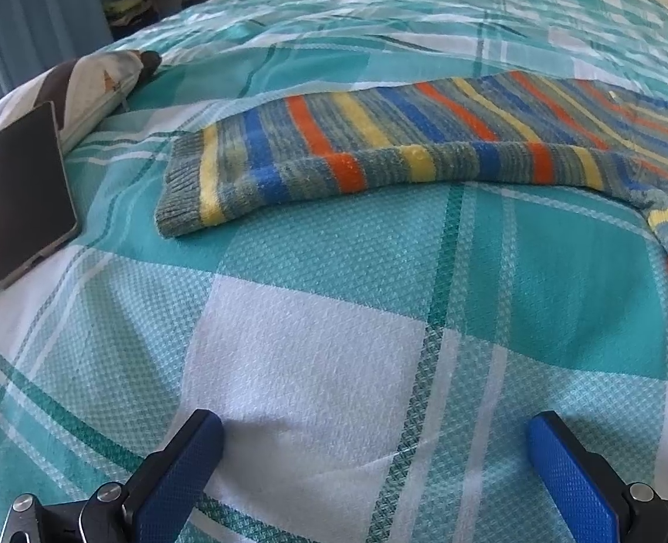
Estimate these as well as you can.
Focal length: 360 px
Estimate the distance between the camera and the spot at column 580, row 177. Answer in a sentence.
Answer: I'd say 5.4 inches.
how far between the spot at column 295, row 336 and the bed @ column 320, row 345
Tell me briefly.
Answer: Close to 0.3 inches.
I want to know how far the bed @ column 320, row 345 is from the camera. Answer in a sentence.
Answer: I'd say 4.0 inches.
Does the camera see the spot at column 399, row 161 from a shorter distance than the spot at column 346, row 54?
Answer: yes
Please tell me whether the spot at column 429, row 217 or the spot at column 465, row 454 is farther from the camera. Answer in a sentence.
Answer: The spot at column 429, row 217 is more distant.
What's the camera's distance to the spot at column 295, row 336? Answer in a sentence.
Answer: The camera is 4.1 inches from the spot at column 295, row 336.
